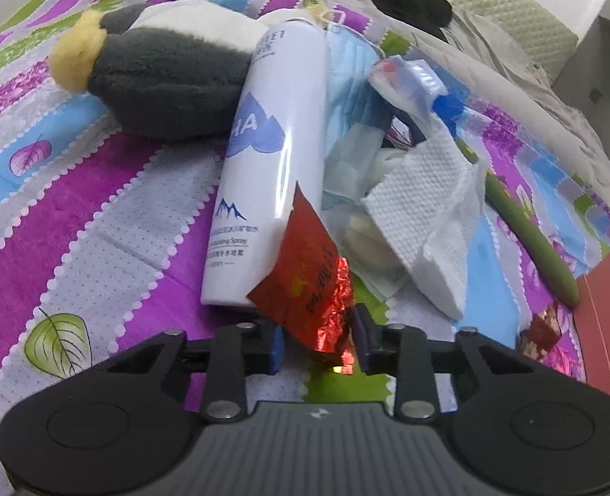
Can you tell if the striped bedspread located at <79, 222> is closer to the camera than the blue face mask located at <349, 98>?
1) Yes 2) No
1)
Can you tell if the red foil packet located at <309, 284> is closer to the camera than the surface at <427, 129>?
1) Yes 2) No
1)
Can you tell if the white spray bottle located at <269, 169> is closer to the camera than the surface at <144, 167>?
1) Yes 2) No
1)
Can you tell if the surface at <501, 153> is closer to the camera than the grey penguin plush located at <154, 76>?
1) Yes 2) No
2)
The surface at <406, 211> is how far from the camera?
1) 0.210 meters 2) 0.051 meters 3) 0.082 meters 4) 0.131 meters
1)
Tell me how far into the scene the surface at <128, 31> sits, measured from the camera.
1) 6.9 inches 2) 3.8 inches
1)
